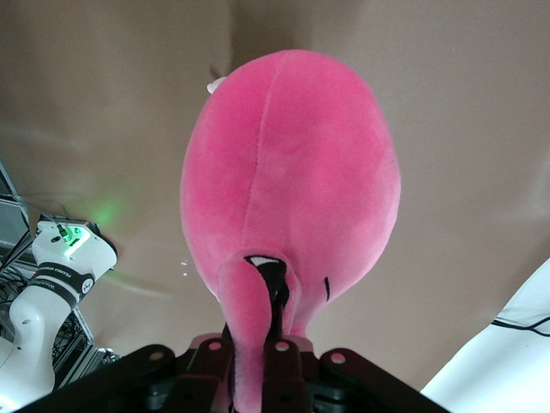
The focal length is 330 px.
[request] Need depth of pixel (339, 250) from the camera. In mm, please.
[reply] 156
[request] From this vantage point, how far off is the toy seen at (292, 181)? In mm, please.
[reply] 153
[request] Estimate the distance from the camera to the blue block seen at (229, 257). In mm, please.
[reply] not in this picture
